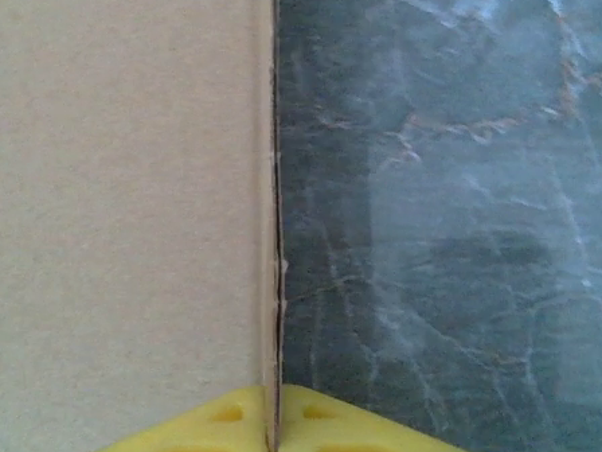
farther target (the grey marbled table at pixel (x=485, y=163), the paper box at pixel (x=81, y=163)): paper box
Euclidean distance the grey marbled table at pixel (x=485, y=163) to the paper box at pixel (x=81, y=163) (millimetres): 95
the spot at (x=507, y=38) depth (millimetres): 106
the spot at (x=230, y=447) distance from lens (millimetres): 70
